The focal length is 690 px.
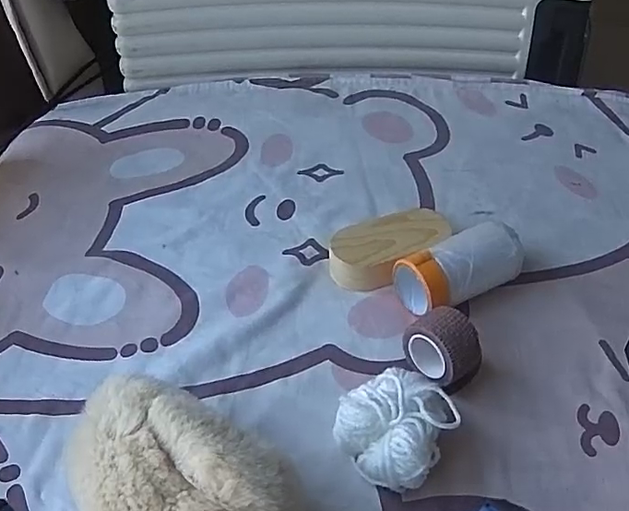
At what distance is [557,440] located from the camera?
15.17 inches

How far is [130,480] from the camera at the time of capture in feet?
0.971

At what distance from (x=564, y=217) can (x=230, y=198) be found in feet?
0.897

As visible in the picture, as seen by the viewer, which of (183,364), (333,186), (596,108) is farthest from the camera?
(596,108)

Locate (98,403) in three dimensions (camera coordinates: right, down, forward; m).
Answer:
(-0.113, 0.076, 0.341)

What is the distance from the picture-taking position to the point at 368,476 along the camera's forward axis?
359 mm

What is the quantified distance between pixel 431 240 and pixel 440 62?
11.07 inches

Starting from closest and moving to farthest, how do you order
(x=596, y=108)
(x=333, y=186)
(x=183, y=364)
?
(x=183, y=364) < (x=333, y=186) < (x=596, y=108)

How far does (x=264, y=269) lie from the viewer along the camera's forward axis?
1.608ft

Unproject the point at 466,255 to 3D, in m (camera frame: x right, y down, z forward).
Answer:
(0.099, -0.001, 0.445)

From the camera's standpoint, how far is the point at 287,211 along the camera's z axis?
21.22 inches

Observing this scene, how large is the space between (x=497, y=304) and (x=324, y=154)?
0.704 ft

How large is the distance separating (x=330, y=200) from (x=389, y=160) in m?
0.079

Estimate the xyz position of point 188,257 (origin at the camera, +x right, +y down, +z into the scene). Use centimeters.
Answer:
(-9.3, 0.1, 50.4)

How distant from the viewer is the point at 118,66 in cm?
72.3

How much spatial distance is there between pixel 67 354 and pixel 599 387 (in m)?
0.354

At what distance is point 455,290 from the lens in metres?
0.438

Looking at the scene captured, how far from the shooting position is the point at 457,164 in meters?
0.587

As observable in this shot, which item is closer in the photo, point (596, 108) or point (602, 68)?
point (596, 108)

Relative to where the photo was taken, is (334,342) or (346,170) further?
(346,170)

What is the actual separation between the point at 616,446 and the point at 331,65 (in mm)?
463

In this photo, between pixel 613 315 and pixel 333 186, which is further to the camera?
pixel 333 186

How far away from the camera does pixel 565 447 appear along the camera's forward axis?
0.381 metres
